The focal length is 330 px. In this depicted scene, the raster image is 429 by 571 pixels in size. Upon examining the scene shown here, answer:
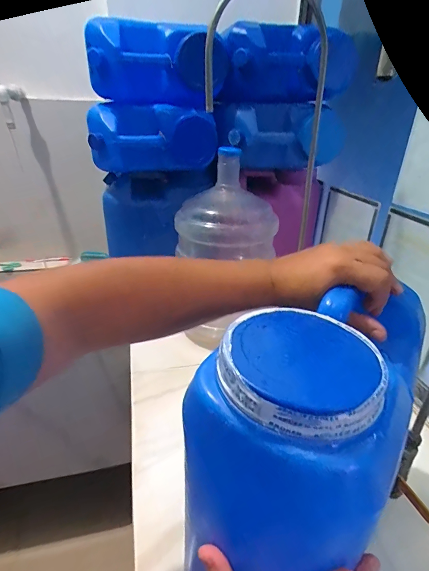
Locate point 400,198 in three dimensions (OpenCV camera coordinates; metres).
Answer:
(0.415, -0.195, 0.745)

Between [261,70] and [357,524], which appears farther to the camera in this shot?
[261,70]

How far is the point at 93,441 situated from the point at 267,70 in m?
1.240

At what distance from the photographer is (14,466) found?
107.3 centimetres

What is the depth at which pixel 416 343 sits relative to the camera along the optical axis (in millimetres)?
384

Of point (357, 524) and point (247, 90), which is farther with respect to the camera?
point (247, 90)

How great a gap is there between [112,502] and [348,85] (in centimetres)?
157.5

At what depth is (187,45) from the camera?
30.28 inches

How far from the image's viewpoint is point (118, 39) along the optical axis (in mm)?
767

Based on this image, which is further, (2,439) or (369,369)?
(2,439)

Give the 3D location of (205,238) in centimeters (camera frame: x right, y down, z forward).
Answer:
(-2.1, -11.2, 79.2)

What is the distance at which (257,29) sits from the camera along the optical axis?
2.557 feet

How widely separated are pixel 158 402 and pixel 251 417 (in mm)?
554

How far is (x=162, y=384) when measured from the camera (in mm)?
770

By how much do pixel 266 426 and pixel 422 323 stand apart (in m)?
0.286

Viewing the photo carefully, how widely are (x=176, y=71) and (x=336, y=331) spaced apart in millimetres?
803

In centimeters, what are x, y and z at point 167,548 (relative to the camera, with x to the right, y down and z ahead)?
(-6.8, 37.8, 48.1)

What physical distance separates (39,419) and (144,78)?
1031 mm

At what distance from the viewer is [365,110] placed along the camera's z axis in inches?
33.19

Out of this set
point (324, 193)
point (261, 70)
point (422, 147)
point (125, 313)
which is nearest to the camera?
point (125, 313)

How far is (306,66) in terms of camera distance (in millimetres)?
818

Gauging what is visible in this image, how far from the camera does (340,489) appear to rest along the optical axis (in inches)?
8.31

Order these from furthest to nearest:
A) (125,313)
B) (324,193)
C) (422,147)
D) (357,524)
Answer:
(324,193)
(422,147)
(125,313)
(357,524)
